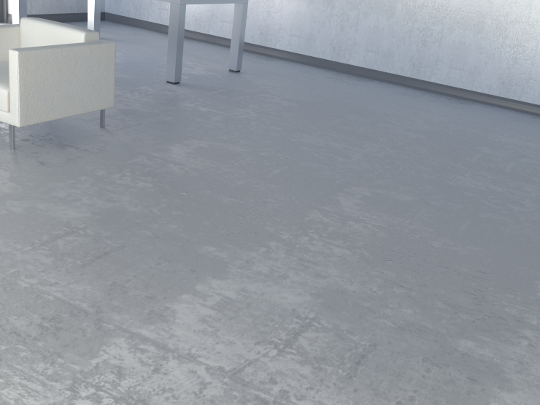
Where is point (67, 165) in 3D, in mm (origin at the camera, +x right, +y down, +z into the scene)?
(-1161, -214, 3751)

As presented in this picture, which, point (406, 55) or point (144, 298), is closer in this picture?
point (144, 298)

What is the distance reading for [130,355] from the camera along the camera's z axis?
2176mm

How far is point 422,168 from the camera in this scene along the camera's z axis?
4514 millimetres

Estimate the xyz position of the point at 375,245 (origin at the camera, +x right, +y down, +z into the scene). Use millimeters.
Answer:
(528, 215, 3223)

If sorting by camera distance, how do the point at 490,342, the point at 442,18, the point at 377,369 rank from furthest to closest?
the point at 442,18, the point at 490,342, the point at 377,369

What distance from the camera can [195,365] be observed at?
7.11 feet

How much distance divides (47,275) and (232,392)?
0.98 m

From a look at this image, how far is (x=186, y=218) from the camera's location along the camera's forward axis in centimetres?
326

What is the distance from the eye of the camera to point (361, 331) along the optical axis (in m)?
2.47

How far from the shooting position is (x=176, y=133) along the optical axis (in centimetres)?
458

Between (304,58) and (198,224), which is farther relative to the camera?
(304,58)

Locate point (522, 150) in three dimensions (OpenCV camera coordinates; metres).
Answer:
(2.10, -0.43, 5.33)

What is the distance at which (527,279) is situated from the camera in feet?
10.0

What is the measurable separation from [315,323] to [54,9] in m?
7.25

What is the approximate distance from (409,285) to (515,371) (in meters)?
0.64

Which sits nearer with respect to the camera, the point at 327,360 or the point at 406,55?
the point at 327,360

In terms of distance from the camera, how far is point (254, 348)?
7.53 ft

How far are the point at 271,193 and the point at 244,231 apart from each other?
1.92ft

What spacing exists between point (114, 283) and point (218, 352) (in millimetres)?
592

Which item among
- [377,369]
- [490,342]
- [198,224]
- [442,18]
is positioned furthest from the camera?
[442,18]

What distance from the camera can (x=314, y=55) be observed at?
308 inches

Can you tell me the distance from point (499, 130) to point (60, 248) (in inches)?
174
